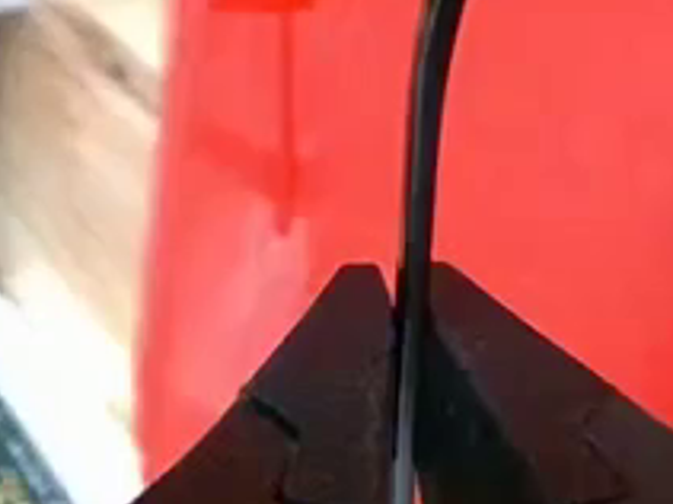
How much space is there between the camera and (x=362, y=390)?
0.08 m

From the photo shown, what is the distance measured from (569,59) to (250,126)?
0.218 feet

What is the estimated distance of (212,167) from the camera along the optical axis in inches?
7.38

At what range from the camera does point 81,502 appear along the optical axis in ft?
0.79

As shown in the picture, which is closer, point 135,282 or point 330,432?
point 330,432

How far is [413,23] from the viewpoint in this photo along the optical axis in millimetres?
150

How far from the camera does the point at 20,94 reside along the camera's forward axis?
0.894 ft

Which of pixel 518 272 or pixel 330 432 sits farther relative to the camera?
pixel 518 272

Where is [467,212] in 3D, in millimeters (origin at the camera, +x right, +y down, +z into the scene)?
(19, -6, 151)

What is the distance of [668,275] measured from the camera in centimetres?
12.8

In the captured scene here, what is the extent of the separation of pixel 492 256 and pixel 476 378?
0.07 metres

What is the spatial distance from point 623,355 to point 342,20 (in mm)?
67

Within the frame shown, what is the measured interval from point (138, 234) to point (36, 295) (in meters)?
0.07

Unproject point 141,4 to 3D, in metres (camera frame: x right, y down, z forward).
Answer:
(-0.041, -0.052, 0.213)

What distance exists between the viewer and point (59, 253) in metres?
0.27

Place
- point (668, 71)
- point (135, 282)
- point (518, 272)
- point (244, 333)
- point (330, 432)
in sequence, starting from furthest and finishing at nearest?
1. point (135, 282)
2. point (244, 333)
3. point (518, 272)
4. point (668, 71)
5. point (330, 432)

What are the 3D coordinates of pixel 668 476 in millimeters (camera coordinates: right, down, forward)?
(20, 13, 65)

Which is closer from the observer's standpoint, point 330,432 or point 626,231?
point 330,432

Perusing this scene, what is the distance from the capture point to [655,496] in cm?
6.3

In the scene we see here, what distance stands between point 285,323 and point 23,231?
0.13 m

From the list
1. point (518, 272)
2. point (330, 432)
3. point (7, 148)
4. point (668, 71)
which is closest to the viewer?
point (330, 432)

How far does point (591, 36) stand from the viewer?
0.13 meters
